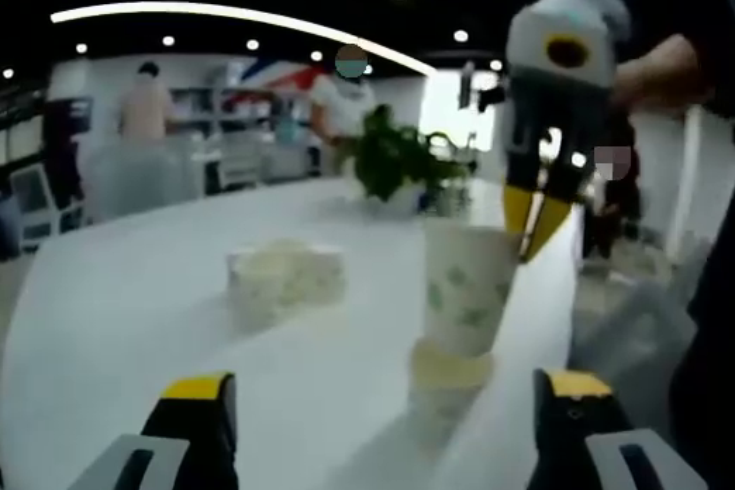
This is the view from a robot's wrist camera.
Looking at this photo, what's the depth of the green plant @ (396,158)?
Roughly 79.3 centimetres.

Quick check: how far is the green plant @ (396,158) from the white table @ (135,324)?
Roughly 71.6 centimetres.

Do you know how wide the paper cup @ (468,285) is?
Roughly 5.6 centimetres.

